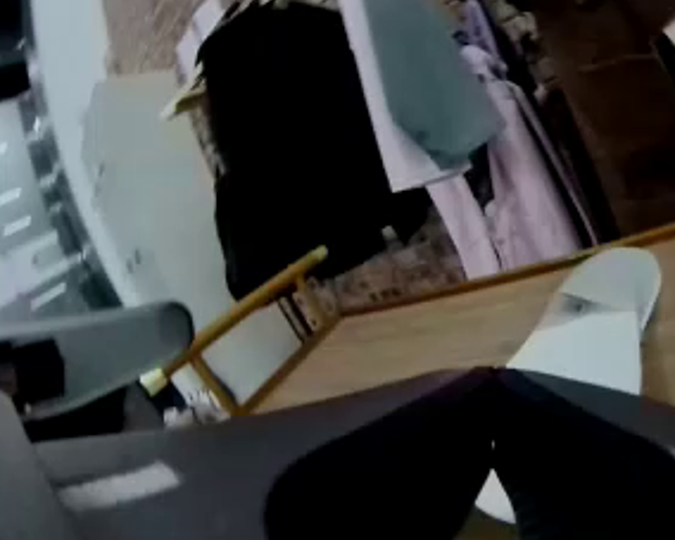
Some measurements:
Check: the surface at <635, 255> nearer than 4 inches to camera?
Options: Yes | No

No

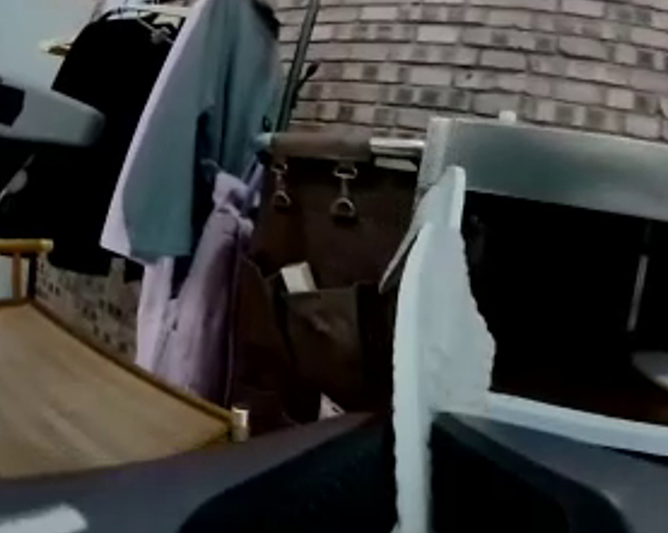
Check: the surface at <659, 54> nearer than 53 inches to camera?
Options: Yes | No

Yes

